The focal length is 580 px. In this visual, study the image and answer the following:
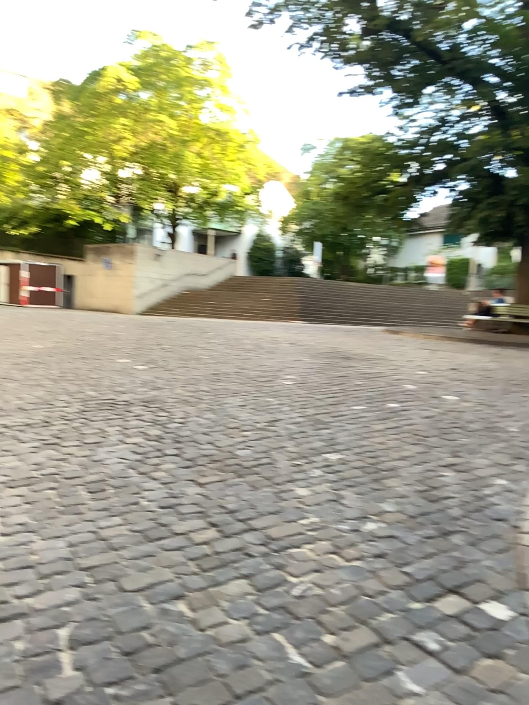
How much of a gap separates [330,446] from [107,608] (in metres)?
2.61

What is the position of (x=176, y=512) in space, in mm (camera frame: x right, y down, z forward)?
(-491, 945, 3299)

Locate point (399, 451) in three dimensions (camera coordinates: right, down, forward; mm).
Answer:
(1064, 836, 4574)

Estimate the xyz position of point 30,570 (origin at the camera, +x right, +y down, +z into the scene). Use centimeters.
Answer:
(-103, 100, 258)

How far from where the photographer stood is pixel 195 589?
253 cm

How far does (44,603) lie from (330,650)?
1.15 metres

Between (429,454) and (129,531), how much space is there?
8.18 feet

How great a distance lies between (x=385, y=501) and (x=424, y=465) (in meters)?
0.78

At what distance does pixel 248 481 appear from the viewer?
3822 millimetres

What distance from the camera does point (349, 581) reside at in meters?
2.69

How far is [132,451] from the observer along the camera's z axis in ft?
14.0

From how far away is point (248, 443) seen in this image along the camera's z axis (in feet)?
15.2

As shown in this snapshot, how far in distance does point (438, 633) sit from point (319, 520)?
1.06m

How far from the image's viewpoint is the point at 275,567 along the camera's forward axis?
2.77 metres

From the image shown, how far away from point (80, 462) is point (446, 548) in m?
2.40

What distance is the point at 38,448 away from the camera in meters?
4.20

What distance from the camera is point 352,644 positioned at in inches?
88.0

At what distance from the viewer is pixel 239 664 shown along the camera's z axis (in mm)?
2074
